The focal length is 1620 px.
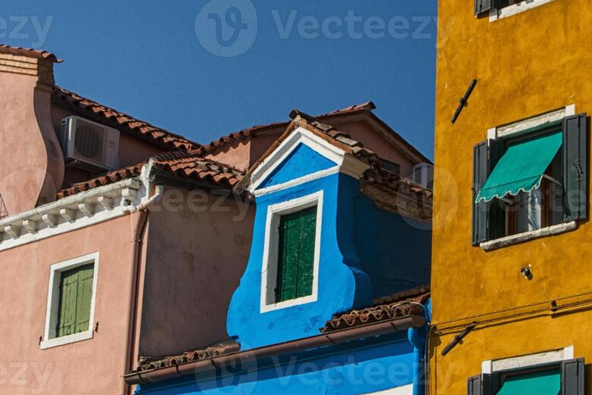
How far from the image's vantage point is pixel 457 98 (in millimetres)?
19637

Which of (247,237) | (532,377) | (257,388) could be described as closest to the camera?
(532,377)

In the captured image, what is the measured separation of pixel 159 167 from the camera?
23.4 metres

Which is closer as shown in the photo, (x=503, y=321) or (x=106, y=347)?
(x=503, y=321)

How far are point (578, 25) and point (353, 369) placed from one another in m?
4.95

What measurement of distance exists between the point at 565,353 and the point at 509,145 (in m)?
2.78

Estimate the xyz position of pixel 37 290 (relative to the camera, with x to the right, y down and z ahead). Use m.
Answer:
(-4.00, 1.45, 24.97)

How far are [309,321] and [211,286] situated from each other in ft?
12.5

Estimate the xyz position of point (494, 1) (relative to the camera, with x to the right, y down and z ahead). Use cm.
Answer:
(240, -236, 1957)

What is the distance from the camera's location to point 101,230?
2422 cm

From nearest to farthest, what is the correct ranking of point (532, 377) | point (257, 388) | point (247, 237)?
1. point (532, 377)
2. point (257, 388)
3. point (247, 237)

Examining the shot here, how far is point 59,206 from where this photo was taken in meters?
24.7

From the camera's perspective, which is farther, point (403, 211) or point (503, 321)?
point (403, 211)

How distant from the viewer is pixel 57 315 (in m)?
24.7

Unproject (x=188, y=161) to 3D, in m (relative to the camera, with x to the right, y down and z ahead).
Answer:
(-1.67, -0.56, 25.00)

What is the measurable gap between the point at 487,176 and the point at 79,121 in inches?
377

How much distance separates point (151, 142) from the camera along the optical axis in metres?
27.7

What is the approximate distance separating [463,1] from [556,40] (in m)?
1.81

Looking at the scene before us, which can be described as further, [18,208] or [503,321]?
[18,208]

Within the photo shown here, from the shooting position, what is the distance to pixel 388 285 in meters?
21.5

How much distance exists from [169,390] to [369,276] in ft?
11.2

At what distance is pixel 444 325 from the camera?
18718mm

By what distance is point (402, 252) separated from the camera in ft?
71.9
